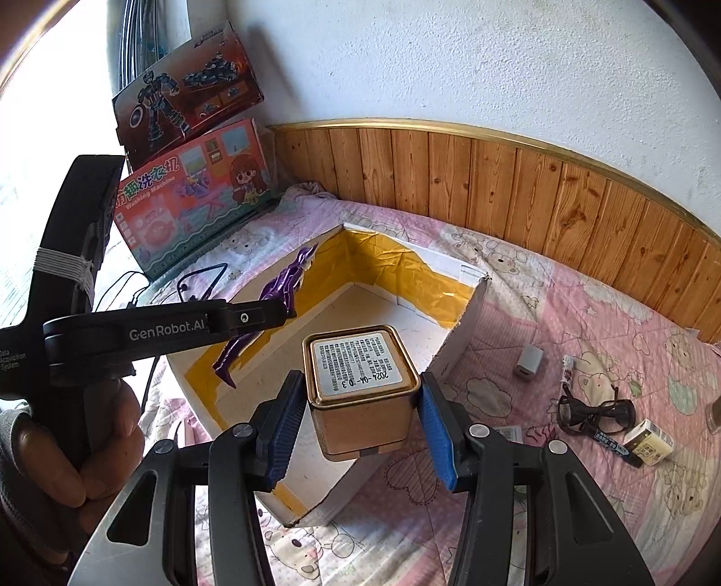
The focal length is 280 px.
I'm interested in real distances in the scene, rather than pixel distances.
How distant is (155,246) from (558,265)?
37.54 inches

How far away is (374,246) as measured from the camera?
1.258 ft

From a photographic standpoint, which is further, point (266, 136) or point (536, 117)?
point (266, 136)

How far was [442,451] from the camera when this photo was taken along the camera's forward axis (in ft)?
0.251

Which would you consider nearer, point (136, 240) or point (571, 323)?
point (571, 323)

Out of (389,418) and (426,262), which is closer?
(389,418)

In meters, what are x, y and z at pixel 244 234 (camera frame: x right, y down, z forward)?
(-0.300, -0.185, 0.658)

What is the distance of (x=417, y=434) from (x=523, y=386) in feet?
0.501

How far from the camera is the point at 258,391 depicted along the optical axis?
0.341 metres

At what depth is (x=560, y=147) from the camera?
333mm

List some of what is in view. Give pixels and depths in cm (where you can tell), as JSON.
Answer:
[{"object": "pink toy box", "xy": [194, 202], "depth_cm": 62.8}, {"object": "gold tin", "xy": [360, 386], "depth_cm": 10.8}, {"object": "marker", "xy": [614, 445]}]

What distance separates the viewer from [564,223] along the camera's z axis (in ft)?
1.354

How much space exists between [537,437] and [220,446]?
1.089 feet

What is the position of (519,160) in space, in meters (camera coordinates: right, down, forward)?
(0.293, -0.267, 0.398)

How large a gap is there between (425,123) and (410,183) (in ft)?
0.494

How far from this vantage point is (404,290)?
401 mm

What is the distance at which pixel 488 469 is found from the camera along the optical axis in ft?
0.197

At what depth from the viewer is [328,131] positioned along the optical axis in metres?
0.607
